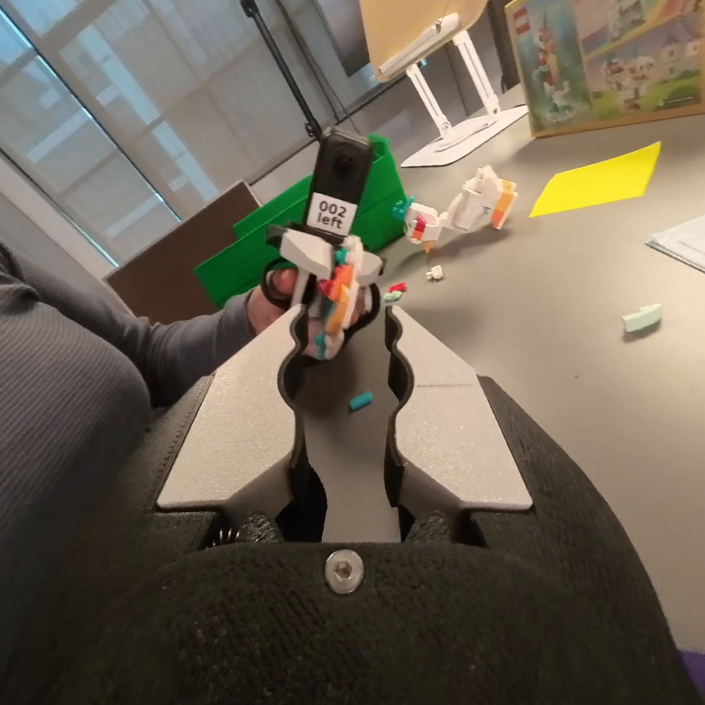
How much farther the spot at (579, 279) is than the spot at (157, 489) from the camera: 15 centimeters.
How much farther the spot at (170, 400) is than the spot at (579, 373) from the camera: 22 centimeters.
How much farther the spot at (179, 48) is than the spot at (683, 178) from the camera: 197 centimeters.
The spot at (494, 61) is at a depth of 230 centimeters.
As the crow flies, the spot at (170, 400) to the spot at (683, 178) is 50 centimeters.
